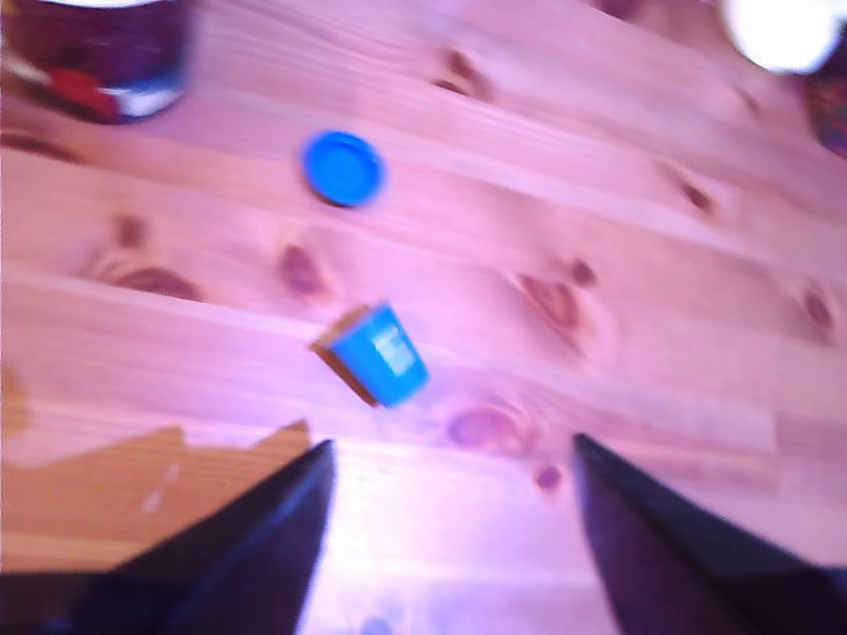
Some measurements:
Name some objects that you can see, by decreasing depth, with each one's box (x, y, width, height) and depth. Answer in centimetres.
white round object: [721, 0, 119, 73], 40.5 cm
blue bottle cap: [304, 131, 81, 75], 28.1 cm
small blue box: [328, 303, 101, 103], 23.6 cm
dark glass jar: [3, 0, 188, 123], 20.6 cm

